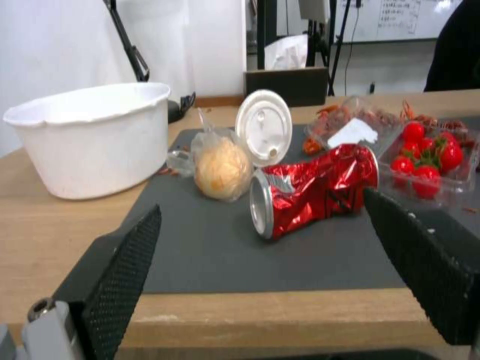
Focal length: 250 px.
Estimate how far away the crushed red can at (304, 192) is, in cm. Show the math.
True size ~ 14.0 cm
Edges: (250, 208), (378, 171)
Apparent size = sqrt((378 - 250)**2 + (208 - 171)**2) = 133 px
Depth = focal length * true size / apparent size = 250 * 14.0 / 133 = 26.3 cm
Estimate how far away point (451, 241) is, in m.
0.076
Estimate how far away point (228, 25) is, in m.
0.671
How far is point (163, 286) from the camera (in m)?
0.219
